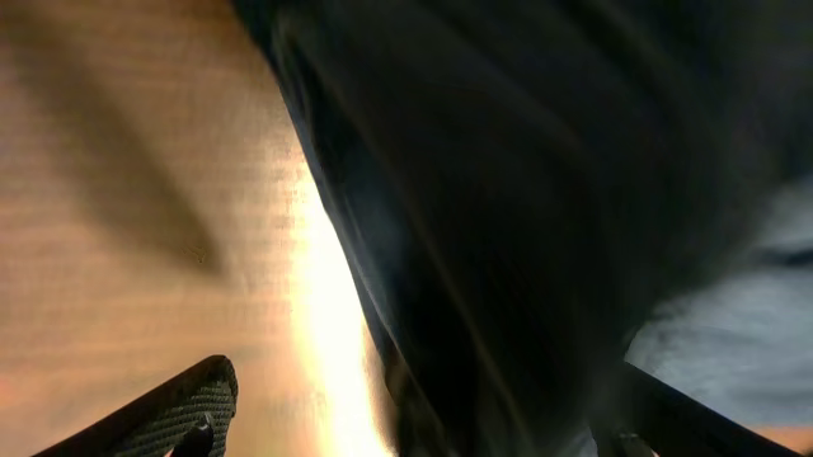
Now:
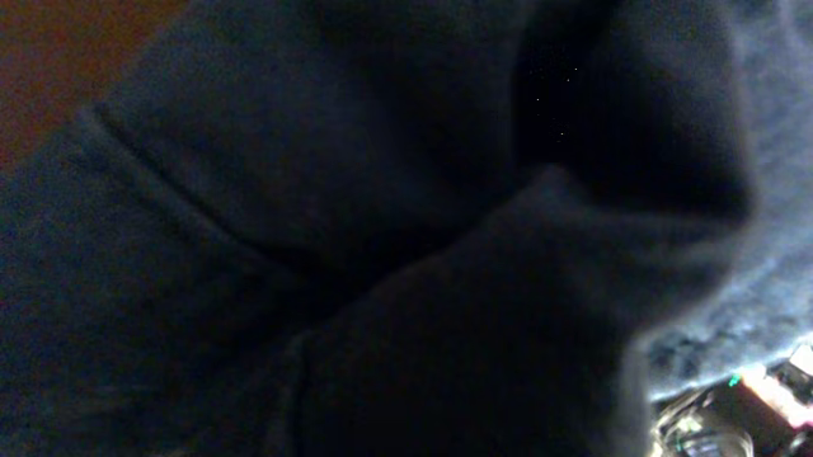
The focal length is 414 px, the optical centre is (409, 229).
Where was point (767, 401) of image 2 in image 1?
out of view
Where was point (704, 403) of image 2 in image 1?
out of view
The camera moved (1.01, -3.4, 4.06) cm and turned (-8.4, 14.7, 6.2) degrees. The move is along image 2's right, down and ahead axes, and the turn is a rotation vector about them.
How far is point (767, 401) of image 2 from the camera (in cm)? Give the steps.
Same point in image 1: out of view, so can't triangulate
Depth ~ 37.1 cm
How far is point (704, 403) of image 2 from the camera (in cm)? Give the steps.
Same point in image 1: out of view, so can't triangulate
Depth ~ 40.3 cm
